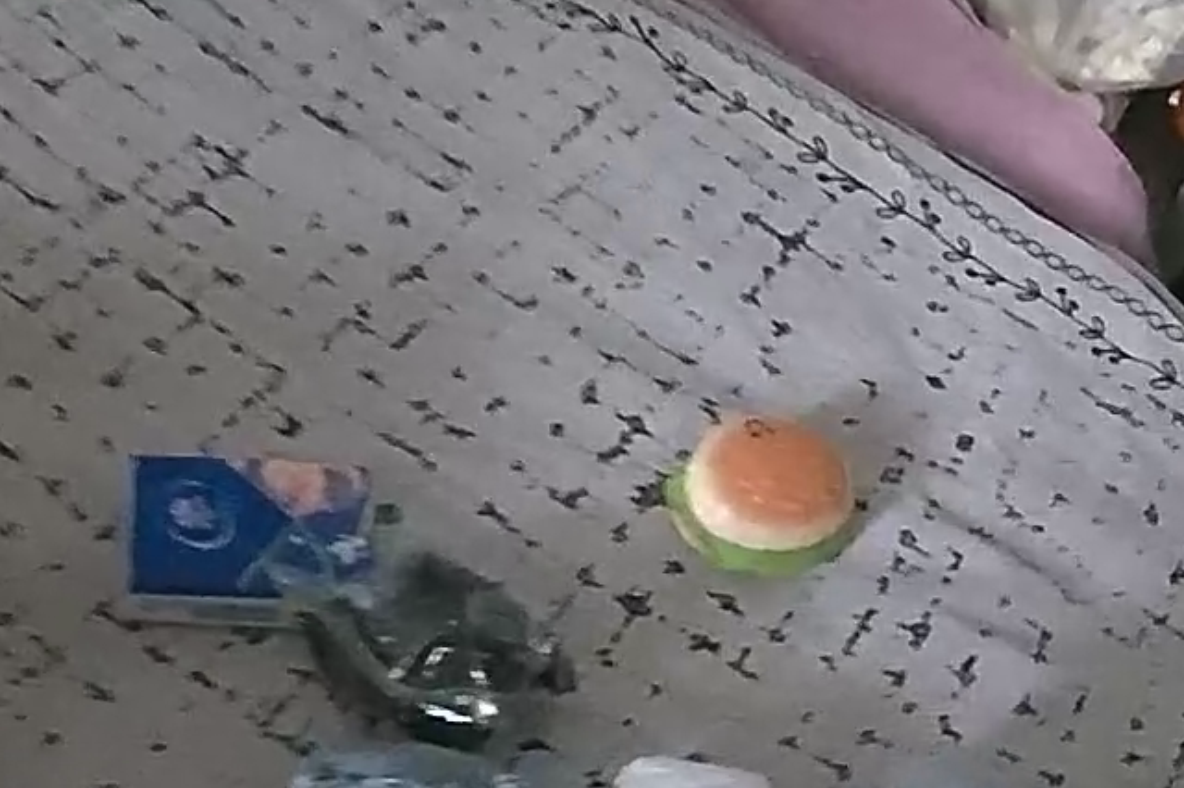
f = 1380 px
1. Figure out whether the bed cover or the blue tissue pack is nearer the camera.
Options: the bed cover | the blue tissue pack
the blue tissue pack
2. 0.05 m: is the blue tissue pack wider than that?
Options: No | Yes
Yes
